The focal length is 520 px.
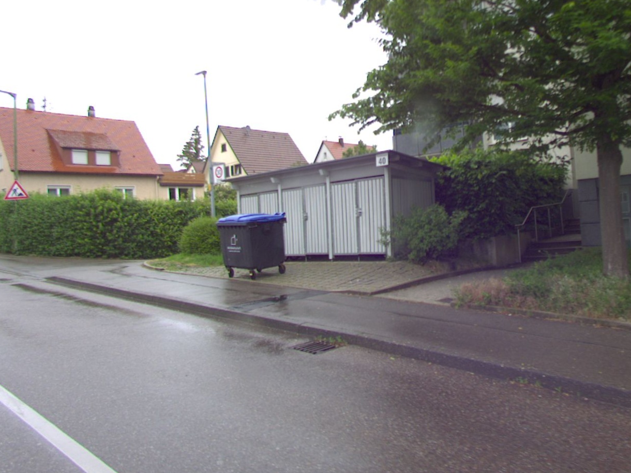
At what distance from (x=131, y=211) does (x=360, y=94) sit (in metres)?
14.4

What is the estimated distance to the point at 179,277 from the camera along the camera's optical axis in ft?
40.2

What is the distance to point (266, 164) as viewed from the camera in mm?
53885

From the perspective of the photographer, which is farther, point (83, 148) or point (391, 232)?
point (83, 148)

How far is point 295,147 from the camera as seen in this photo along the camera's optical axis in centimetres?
5927

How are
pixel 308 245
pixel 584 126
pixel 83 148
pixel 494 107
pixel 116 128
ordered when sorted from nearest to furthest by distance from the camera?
pixel 584 126
pixel 494 107
pixel 308 245
pixel 83 148
pixel 116 128

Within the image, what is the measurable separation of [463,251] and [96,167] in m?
36.5

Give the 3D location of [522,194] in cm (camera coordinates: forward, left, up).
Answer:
(1243, -519, 101)

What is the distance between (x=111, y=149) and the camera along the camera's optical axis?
42.8 metres

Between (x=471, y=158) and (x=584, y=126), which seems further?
(x=471, y=158)

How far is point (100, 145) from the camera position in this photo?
140ft

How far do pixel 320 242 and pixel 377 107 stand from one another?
4548 millimetres

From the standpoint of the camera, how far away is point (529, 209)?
12754mm

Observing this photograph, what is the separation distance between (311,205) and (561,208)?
27.1 feet

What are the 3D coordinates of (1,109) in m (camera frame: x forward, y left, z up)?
(41.44, 23.37, 9.31)

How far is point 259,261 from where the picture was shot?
10750 millimetres

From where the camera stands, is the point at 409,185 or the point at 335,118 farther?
the point at 409,185

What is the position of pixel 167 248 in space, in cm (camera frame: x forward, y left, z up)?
(2216, 598, -47)

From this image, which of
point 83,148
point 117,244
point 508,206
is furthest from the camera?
point 83,148

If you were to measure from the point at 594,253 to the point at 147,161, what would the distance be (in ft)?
135

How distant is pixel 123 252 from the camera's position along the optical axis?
69.3ft

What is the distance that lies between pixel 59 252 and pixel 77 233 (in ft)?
3.33

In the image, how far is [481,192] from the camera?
451 inches
